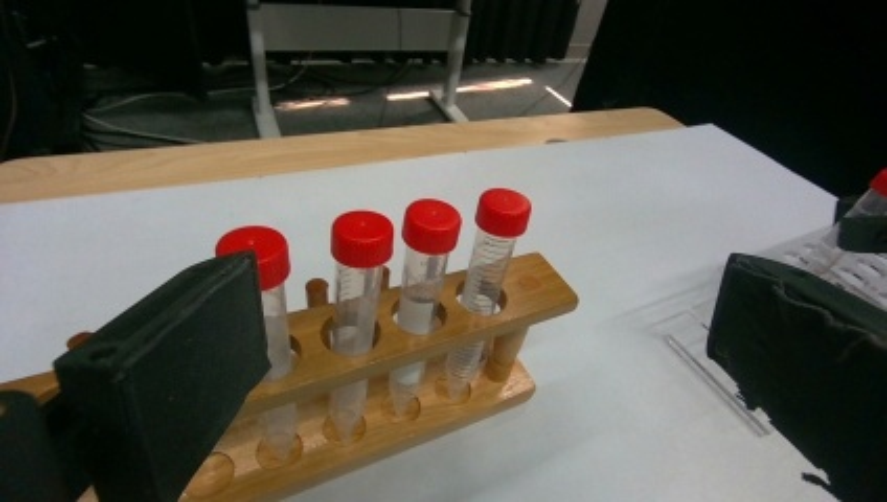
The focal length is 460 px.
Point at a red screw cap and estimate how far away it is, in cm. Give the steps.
Position in the image: (431, 220)
Edge pixels: (405, 221), (456, 232)
Span in pixels = sqrt((456 - 405)**2 + (232 - 221)**2) = 52 px
Real span ~ 1.8 cm
Depth = focal length * real span / span in pixels = 460 * 1.8 / 52 = 15.9 cm
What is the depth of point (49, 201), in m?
0.323
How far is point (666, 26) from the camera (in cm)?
135.6
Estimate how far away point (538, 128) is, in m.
0.583
